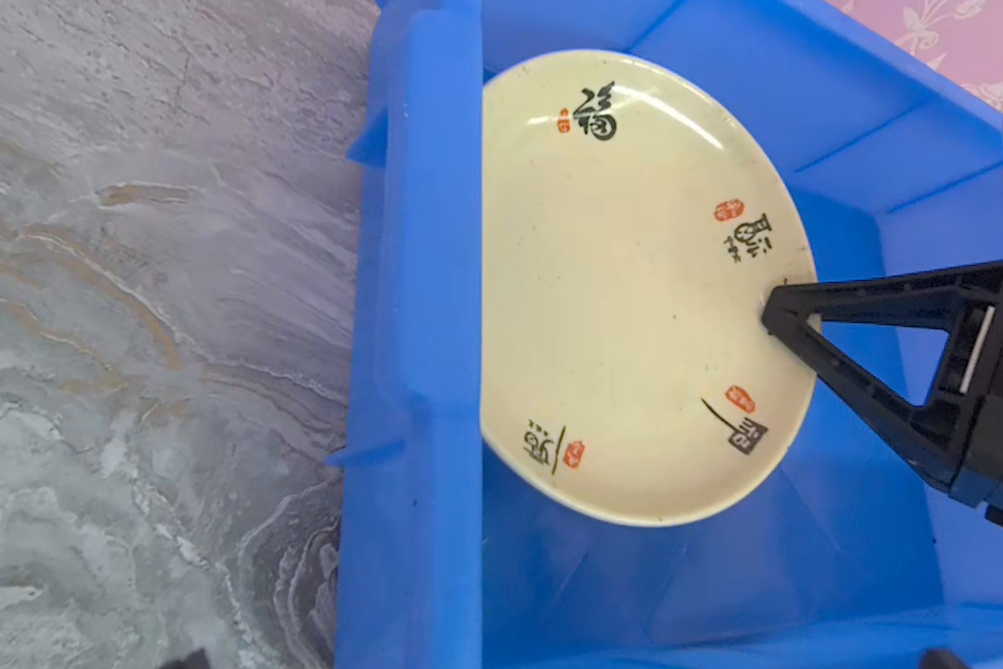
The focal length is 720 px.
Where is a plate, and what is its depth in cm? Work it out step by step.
Position in the image: (628, 294)
Edge pixels: (647, 526), (649, 63)
Span in pixels = sqrt((649 - 647)**2 + (526 - 63)**2) = 463 px
Physical span ~ 15.1 cm
Depth = focal length * physical span / span in pixels = 720 * 15.1 / 463 = 23.5 cm
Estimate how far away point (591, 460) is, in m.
0.225
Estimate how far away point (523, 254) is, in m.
0.242
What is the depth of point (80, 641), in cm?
18.0
